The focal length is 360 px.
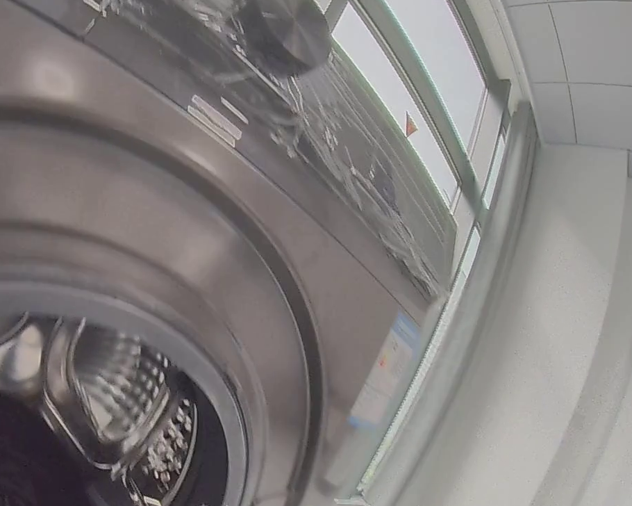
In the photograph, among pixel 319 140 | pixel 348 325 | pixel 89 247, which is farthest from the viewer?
pixel 348 325

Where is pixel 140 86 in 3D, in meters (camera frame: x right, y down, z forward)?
(-0.075, -0.080, 0.150)

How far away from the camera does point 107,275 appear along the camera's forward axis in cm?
15.5

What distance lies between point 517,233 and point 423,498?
1871 mm

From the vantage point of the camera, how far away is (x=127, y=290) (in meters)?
0.16

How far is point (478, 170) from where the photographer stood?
2549 mm

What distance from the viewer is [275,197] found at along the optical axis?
214 mm

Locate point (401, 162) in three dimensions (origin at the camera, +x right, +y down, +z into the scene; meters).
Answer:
(0.070, -0.074, 0.305)

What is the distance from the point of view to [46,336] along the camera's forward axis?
343 mm

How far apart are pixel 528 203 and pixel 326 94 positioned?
9.497ft

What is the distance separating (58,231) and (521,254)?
9.227 feet

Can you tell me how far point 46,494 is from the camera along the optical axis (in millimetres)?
265

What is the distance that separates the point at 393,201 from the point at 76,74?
22.9 cm

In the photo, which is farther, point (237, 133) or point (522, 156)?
point (522, 156)

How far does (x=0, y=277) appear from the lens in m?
0.12

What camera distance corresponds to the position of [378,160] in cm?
27.6

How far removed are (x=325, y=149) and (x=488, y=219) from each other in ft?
8.46

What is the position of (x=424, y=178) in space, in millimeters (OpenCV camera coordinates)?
(99, -68, 339)

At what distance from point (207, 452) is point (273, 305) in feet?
0.42

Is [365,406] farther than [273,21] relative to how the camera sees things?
Yes

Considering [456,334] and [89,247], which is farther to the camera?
[456,334]

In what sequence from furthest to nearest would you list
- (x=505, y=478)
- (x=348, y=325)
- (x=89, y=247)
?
(x=505, y=478)
(x=348, y=325)
(x=89, y=247)

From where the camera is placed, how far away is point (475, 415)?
6.945 feet
